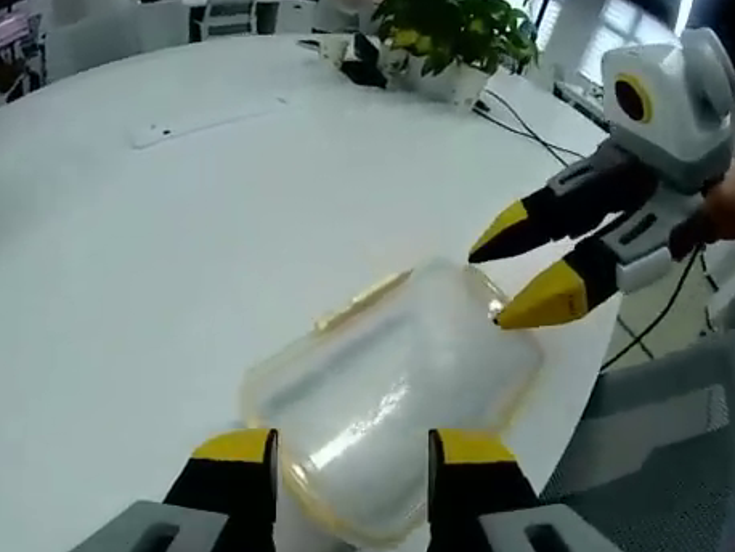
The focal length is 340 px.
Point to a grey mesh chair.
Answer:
(663, 470)

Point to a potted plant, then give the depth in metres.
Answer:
[448, 24], 0.536 metres

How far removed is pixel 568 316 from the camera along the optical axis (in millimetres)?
144

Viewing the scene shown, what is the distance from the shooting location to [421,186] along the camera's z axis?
419mm

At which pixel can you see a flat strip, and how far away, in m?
[207,121], 0.422 m

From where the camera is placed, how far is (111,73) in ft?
1.74

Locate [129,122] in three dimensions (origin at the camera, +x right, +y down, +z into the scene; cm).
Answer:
(-36.4, -23.6, 38.8)

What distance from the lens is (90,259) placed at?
23.4cm

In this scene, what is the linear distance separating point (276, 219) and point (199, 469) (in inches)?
10.84

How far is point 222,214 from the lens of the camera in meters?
0.31

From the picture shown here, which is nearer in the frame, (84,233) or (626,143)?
(626,143)

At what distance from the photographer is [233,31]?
7.332 ft

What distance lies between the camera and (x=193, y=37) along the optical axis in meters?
2.10

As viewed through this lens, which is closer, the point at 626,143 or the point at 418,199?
the point at 626,143

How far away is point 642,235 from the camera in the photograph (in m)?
0.12

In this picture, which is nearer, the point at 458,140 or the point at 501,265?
the point at 501,265

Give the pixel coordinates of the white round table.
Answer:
(89, 280)

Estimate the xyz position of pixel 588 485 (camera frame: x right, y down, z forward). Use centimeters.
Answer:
(19.7, 18.4, 21.0)

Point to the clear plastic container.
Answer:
[384, 390]

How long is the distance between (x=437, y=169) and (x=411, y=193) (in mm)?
90

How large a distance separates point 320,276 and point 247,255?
0.217ft

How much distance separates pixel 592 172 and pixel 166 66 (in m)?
0.84
